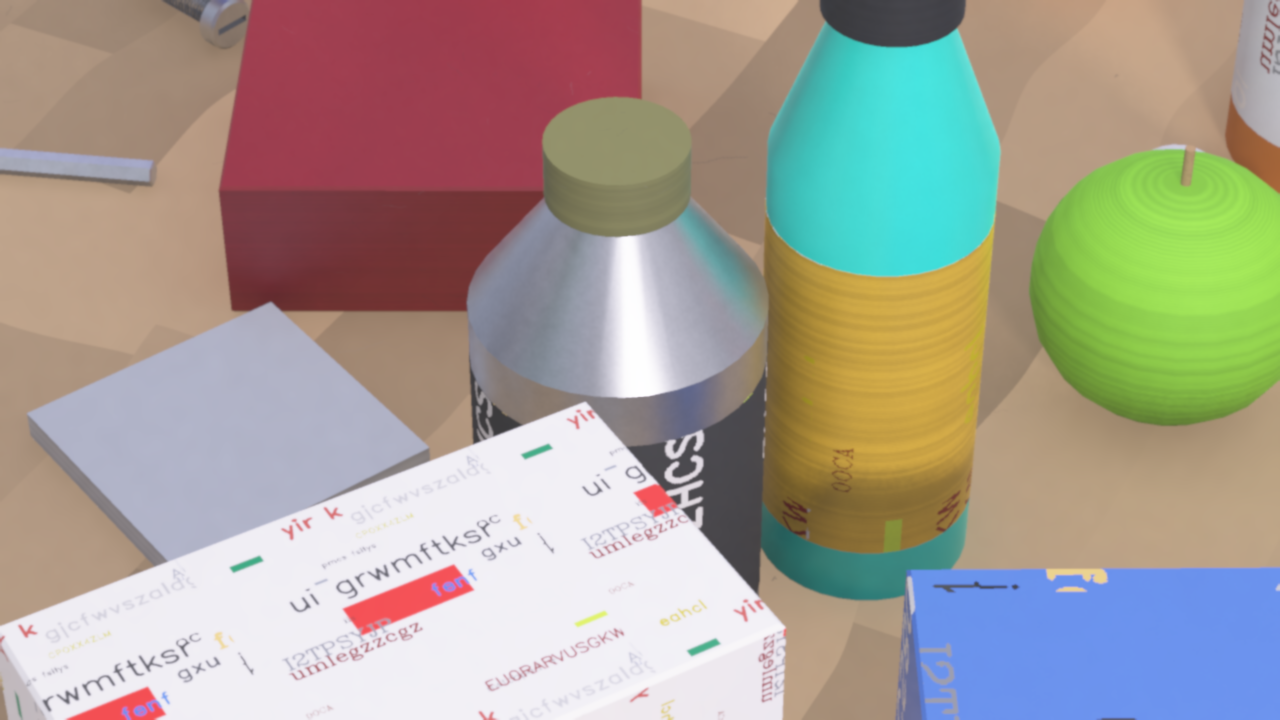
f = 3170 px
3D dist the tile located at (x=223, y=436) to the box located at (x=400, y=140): 9.1 cm
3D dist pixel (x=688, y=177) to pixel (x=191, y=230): 23.4 cm
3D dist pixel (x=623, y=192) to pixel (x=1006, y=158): 25.4 cm
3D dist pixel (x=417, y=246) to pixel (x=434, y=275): 1.0 cm
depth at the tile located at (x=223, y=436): 76.0 cm
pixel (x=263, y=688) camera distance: 48.8 cm
